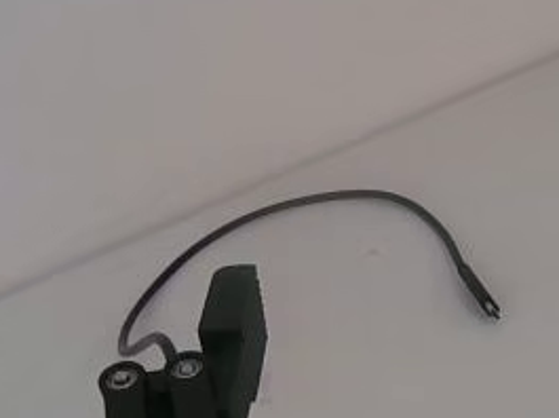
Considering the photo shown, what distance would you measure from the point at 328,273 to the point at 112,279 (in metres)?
0.148

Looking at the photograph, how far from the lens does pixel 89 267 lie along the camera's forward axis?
0.558m

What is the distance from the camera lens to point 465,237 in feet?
1.464

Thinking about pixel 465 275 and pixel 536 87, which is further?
pixel 536 87

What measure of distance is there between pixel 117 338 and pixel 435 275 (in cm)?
18.0

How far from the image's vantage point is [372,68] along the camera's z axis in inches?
22.51

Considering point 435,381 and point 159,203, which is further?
point 159,203

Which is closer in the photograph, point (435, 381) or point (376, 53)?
point (435, 381)

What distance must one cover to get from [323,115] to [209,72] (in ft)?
0.277

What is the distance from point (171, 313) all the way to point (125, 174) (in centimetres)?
10.8

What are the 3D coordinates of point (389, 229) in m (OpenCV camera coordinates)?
(0.064, 0.012, 0.480)

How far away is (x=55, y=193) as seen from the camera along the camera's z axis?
0.533 metres

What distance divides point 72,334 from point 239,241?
0.109m

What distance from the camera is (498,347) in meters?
0.361

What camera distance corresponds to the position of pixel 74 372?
46.5 cm

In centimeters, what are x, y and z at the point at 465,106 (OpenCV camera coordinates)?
(13.3, -7.3, 58.5)

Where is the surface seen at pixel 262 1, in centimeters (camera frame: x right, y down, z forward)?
(-0.9, -12.9, 53.2)

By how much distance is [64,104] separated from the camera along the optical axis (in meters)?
0.515

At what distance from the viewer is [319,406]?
0.373 meters

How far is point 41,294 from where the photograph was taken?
1.786ft

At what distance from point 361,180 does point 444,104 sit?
4.12 inches
